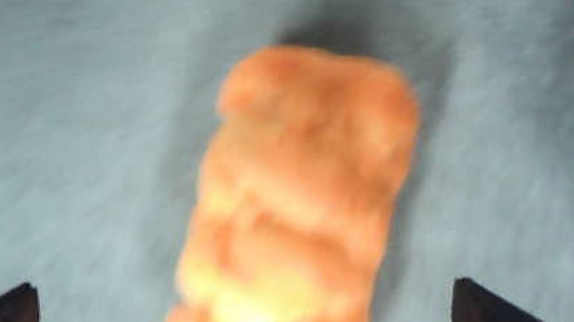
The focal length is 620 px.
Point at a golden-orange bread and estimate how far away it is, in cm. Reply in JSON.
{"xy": [309, 154], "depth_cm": 16.0}
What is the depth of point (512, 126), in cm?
18.4
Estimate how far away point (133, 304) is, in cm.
22.1
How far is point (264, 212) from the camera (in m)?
0.163
